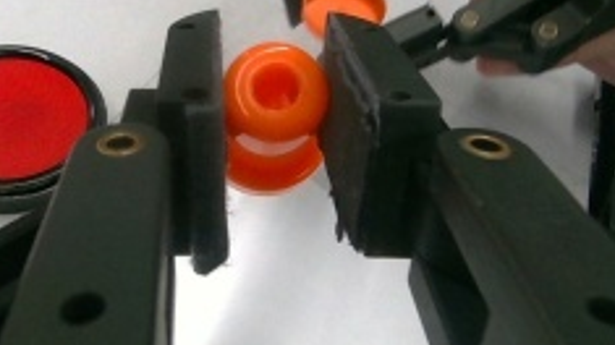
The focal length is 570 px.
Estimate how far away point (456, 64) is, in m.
0.309
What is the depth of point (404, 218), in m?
0.086
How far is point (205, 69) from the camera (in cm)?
8.9
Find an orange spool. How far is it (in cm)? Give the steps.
Position in the image: (276, 84)
Edge pixels: (276, 43), (276, 192)
Size in pixels = 192 − 43 = 149 px
Actual size ≈ 2.9 cm
Depth = focal length × actual size ÷ size in pixels = 570 × 2.9 ÷ 149 = 11.1 cm
